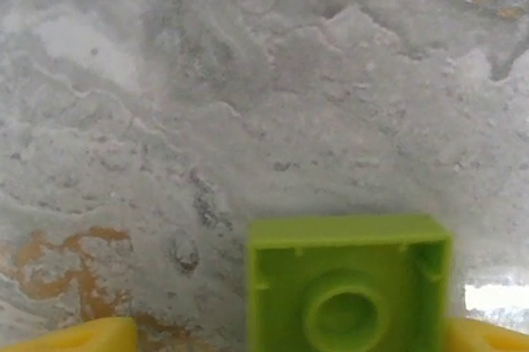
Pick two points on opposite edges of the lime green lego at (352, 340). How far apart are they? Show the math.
Physical size ~ 3.2 cm
Edges: (249, 340), (442, 340)
Apparent size = 442 - 249 = 193 px
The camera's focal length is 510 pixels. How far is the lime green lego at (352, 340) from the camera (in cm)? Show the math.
Depth = focal length * physical size / apparent size = 510 * 3.2 / 193 = 8.5 cm
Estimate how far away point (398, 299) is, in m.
0.086
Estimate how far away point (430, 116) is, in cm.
8.8
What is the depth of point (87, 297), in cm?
9.1
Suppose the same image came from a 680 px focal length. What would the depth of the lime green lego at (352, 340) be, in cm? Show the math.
Depth = focal length * physical size / apparent size = 680 * 3.2 / 193 = 11.3 cm
